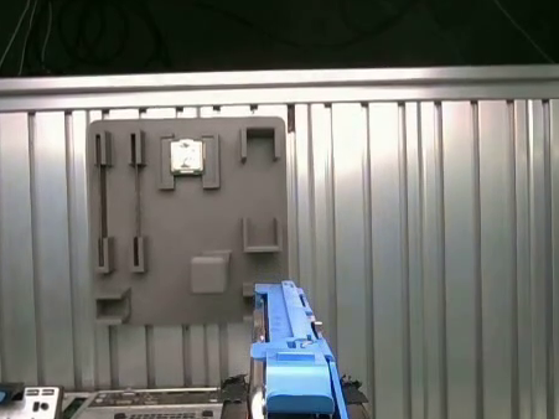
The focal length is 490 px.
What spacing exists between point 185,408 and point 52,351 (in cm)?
16.8

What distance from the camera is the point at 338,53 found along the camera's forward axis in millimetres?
1369

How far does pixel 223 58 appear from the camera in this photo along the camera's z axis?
52.99 inches

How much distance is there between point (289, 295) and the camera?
225mm

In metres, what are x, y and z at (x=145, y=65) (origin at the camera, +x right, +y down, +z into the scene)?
(-0.370, -0.398, 1.335)

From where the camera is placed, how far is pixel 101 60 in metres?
1.33

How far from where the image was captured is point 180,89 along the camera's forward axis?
52.1 centimetres

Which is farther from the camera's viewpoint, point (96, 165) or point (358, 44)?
point (358, 44)

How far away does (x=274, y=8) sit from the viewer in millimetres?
1353

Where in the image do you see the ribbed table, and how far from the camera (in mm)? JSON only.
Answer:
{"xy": [476, 283], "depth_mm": 544}

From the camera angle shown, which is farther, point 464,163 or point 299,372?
point 464,163

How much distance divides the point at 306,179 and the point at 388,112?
11.4cm

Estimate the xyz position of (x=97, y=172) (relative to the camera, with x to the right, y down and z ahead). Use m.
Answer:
(-0.189, -0.038, 0.498)

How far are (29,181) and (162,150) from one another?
0.496 feet

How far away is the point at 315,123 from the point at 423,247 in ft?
0.58

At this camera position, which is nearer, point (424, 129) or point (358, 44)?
point (424, 129)

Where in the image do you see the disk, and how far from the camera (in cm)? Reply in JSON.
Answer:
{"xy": [289, 339], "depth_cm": 16.6}

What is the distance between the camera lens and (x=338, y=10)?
136.5 cm

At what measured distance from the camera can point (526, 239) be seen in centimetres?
54.8
